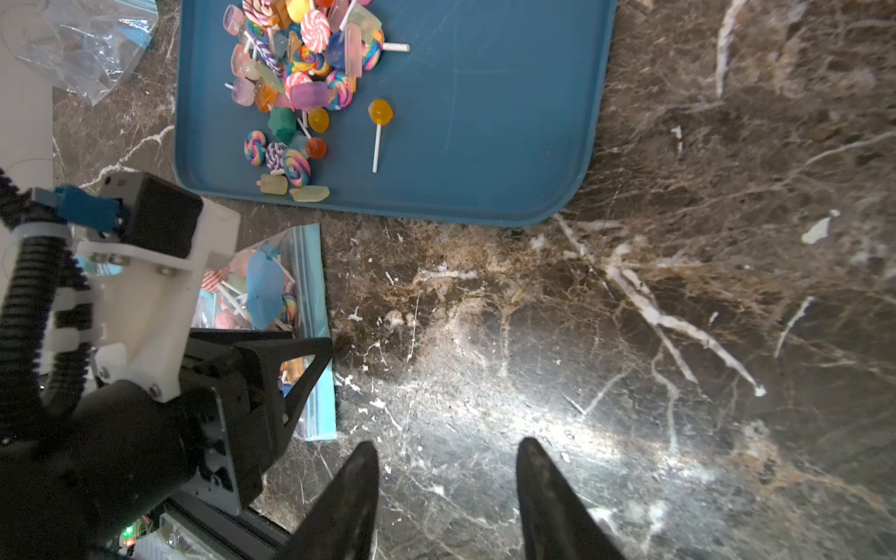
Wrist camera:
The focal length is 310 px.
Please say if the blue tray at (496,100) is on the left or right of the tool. right
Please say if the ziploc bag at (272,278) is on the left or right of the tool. left
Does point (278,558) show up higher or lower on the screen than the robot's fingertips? lower
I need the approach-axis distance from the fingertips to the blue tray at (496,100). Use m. 0.142
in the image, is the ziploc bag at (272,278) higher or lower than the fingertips higher
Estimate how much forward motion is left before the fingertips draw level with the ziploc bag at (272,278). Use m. 0.173
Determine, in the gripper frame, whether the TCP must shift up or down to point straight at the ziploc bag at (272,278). down
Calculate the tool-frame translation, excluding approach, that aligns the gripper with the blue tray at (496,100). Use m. right 0.027; up 0.093
